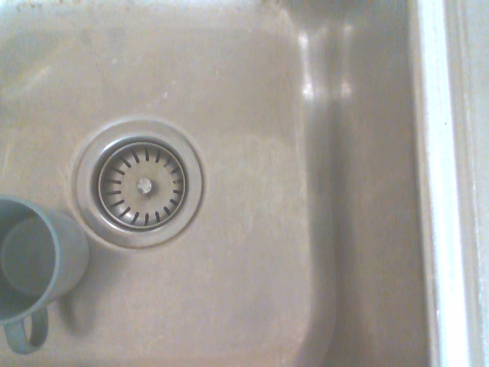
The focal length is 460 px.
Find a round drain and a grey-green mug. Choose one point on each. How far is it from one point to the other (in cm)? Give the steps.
Round drain: at (141, 181), depth ~ 40.8 cm
Grey-green mug: at (43, 244), depth ~ 39.3 cm
Offset in the image plane ~ 9.5 cm
Depth offset = 40.8 - 39.3 = 1.5 cm
Total distance = sqrt(offset in the image plane**2 + depth offset**2) = sqrt(9.5**2 + 1.5**2) = 9.6 cm
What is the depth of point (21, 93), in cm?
40.9
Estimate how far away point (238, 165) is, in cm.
39.6
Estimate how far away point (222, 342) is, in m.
0.38
